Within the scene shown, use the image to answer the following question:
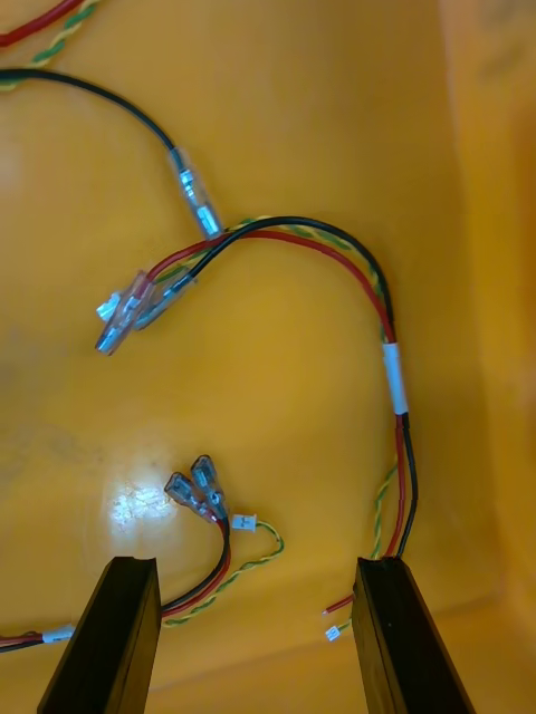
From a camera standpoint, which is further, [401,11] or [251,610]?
[251,610]

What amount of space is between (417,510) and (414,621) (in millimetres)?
78

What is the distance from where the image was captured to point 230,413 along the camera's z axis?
13.5 centimetres

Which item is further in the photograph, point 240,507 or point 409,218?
point 240,507

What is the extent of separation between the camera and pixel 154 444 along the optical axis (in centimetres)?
13.8

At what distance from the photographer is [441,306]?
0.413 ft

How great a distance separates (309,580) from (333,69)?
0.547 feet

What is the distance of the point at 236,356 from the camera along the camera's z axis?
0.128 meters

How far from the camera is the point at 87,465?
0.459 ft

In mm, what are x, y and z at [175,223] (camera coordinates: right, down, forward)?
(-21, -34, 111)

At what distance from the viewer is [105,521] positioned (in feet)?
0.491

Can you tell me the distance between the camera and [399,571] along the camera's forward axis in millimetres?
98

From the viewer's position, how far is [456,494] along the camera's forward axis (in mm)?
155

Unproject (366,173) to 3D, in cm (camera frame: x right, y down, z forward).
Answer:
(2.7, -4.6, 11.0)

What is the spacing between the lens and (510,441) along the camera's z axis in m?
0.140

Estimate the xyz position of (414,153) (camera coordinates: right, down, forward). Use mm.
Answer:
(39, -51, 109)

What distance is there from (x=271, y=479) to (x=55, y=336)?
81mm

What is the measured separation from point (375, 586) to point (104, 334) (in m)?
0.085

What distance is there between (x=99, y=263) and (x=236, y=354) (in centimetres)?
4.4

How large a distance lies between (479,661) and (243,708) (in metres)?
0.097

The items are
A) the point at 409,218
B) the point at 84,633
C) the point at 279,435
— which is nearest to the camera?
the point at 84,633

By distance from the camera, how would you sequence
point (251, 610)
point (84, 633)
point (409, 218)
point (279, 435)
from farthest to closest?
point (251, 610) → point (279, 435) → point (409, 218) → point (84, 633)

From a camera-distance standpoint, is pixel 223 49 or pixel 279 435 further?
pixel 279 435
